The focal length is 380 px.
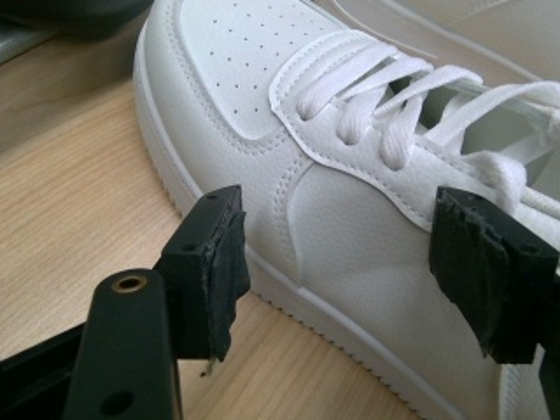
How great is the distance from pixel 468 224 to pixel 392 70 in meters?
0.06

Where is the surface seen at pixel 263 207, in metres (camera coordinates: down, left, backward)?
(-0.001, 0.005, -0.129)

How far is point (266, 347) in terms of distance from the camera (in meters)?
0.15

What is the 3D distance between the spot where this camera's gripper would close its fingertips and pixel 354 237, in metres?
0.01

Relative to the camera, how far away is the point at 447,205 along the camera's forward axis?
0.08 metres

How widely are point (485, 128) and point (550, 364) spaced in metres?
0.08

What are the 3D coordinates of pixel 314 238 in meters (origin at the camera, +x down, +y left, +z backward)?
(0.010, -0.011, -0.125)

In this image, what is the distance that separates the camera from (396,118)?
113mm

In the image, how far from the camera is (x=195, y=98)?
0.14 m

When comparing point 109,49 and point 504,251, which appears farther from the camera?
point 109,49

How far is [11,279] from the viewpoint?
0.15 metres

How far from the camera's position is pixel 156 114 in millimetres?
151

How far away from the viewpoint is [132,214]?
16.5 cm

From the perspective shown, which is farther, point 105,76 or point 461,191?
point 105,76

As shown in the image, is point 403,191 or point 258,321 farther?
point 258,321

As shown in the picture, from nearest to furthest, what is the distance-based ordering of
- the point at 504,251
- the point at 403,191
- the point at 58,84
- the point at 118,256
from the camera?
the point at 504,251 → the point at 403,191 → the point at 118,256 → the point at 58,84

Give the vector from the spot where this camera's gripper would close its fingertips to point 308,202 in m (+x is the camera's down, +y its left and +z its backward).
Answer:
(-0.005, 0.007, -0.012)

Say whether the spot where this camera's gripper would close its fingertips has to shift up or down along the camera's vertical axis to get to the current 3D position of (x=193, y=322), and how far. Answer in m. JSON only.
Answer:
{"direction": "down", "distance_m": 0.019}

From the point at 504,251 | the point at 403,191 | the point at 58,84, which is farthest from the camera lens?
the point at 58,84

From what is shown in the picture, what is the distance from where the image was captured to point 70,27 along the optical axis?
6.77 inches

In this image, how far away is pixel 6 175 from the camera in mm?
160

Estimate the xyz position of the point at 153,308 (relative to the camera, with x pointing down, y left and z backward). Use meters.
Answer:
(0.016, 0.020, -0.062)

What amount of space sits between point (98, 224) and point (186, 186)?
0.151ft

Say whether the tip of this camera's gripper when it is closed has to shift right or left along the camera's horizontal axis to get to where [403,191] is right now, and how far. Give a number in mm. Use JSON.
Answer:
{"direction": "right", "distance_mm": 19}

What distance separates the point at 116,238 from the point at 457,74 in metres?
0.14

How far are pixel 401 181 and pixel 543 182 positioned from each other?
58 millimetres
